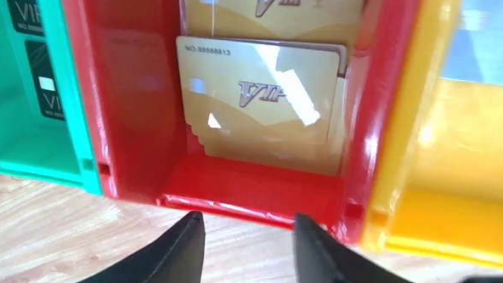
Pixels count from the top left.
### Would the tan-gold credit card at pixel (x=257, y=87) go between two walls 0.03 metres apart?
nope

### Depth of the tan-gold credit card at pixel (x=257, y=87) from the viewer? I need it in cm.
about 20.0 centimetres

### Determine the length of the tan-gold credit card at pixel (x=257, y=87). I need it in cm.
about 8.5 centimetres

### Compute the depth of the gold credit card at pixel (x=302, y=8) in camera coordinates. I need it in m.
about 0.174 metres

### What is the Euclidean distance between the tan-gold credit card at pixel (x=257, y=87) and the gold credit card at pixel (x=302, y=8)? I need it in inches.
about 1.8 inches

